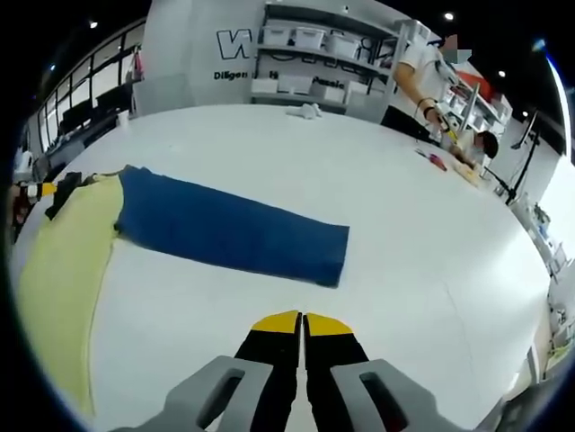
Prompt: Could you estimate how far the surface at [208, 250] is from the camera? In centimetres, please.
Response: Seen from the camera, the surface at [208, 250] lies at a depth of 18cm.

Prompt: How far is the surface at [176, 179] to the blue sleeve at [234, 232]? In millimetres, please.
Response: The direct distance between the surface at [176, 179] and the blue sleeve at [234, 232] works out to 172mm.

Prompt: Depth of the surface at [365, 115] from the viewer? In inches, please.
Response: The z-distance from the camera to the surface at [365, 115] is 64in.

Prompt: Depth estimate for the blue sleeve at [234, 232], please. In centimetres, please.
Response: The distance between the lens and the blue sleeve at [234, 232] is 20cm.

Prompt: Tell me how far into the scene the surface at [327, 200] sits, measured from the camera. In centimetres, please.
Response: From the viewpoint of this photo, the surface at [327, 200] is 28cm away.

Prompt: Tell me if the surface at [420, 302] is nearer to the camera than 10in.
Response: Yes

